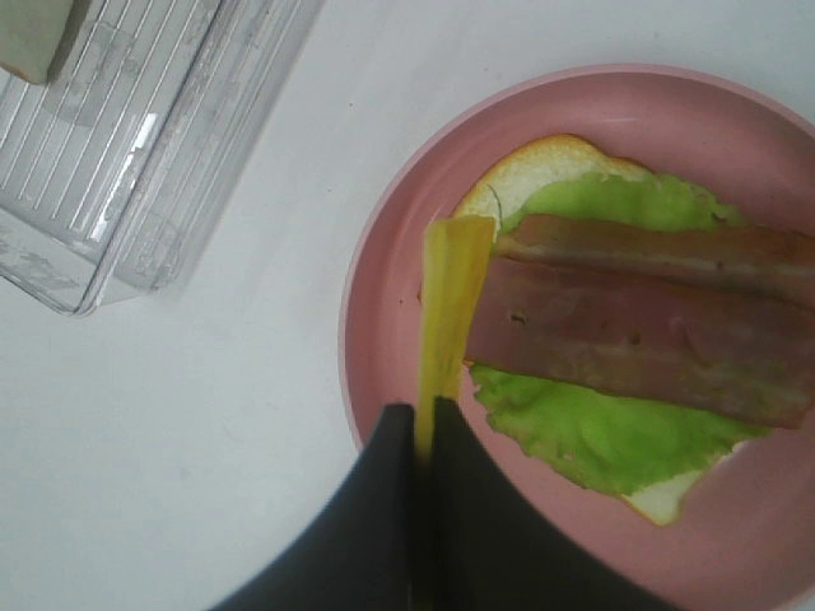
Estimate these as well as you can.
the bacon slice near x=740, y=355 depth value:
22 cm
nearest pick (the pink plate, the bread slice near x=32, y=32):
the pink plate
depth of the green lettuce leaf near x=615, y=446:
23 cm
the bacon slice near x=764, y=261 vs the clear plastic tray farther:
the clear plastic tray
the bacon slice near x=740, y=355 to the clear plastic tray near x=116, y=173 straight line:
28 cm
